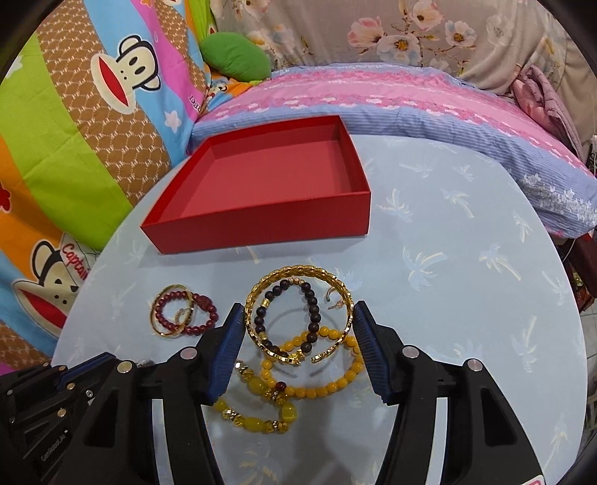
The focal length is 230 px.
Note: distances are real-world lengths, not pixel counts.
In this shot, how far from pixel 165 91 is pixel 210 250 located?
46.8 centimetres

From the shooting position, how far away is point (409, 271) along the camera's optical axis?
18.5cm

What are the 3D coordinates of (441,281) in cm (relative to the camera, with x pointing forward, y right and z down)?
(17.2, 12.3, 2.6)

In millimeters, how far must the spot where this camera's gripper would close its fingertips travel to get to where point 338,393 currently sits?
65

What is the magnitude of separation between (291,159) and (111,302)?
1.082ft

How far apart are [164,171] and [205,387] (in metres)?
0.49

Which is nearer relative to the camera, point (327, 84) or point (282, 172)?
point (282, 172)

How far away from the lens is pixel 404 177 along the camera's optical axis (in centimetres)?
27.2

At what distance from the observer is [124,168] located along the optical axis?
12.69 inches

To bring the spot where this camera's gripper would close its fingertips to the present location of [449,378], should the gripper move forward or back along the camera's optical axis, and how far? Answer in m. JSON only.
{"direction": "back", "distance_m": 0.067}

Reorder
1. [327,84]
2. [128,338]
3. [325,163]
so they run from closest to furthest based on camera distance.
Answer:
1. [128,338]
2. [325,163]
3. [327,84]

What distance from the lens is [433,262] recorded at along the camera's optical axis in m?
0.19

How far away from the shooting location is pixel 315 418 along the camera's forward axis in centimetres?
12.5

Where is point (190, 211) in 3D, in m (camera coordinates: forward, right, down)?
(0.296, -0.153, -0.056)

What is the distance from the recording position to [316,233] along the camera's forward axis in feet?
0.70

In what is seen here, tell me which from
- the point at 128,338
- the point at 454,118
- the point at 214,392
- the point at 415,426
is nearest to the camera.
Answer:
the point at 415,426

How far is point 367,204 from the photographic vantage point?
0.18 meters

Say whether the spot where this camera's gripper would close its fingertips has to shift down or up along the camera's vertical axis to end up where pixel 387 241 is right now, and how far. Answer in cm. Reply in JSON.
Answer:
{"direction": "up", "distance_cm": 4.6}

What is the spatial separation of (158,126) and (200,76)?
12.63 inches

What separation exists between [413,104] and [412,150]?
0.670 ft

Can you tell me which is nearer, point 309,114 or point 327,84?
point 309,114

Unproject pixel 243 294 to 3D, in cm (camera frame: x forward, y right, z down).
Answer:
(19.8, -4.9, 3.8)

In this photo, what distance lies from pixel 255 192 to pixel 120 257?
0.731ft

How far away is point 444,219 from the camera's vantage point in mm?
215

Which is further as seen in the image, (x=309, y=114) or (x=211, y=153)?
(x=309, y=114)

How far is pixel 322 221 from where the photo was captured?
202mm

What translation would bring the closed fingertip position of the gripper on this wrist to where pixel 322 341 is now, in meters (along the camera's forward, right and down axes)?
(0.032, 0.016, 0.030)
